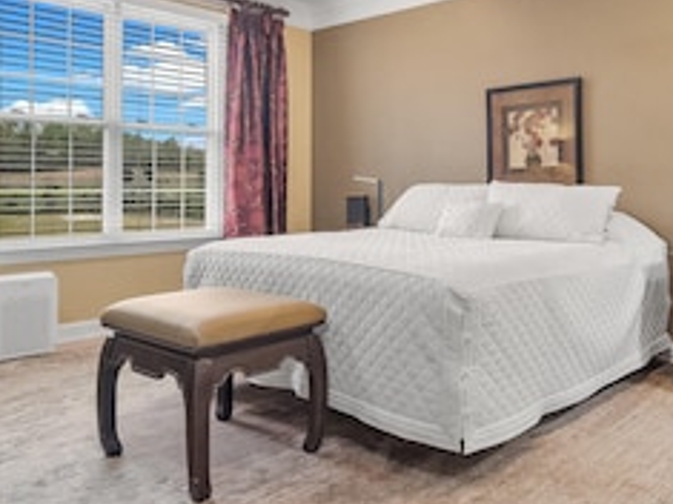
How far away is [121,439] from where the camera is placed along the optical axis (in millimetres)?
2954

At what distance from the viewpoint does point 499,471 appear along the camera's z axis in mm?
2349

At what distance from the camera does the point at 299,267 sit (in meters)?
2.82

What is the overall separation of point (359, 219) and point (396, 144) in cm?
64

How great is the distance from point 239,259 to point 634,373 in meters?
2.09

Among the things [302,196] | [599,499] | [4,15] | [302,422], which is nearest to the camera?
[599,499]

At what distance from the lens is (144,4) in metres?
4.83

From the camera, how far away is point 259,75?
5.24 meters

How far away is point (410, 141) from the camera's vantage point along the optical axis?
494 centimetres

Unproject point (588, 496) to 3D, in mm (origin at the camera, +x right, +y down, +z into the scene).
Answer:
(841, 785, 2101)

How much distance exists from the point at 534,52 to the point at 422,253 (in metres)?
1.95

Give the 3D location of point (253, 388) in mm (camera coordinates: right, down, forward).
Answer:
(-345, 649, 3553)

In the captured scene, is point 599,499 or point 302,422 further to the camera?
point 302,422

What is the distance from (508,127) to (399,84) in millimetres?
1096

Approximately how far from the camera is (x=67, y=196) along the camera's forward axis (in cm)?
477

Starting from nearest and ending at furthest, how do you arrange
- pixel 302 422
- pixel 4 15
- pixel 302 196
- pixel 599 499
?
pixel 599 499 → pixel 302 422 → pixel 4 15 → pixel 302 196

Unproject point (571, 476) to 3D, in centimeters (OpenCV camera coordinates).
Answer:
(84, 77, 225)

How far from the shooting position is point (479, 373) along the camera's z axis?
2300mm

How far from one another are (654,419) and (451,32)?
3.03m

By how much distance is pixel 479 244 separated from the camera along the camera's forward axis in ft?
10.4

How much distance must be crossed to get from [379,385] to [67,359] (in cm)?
242

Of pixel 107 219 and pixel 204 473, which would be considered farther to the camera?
pixel 107 219
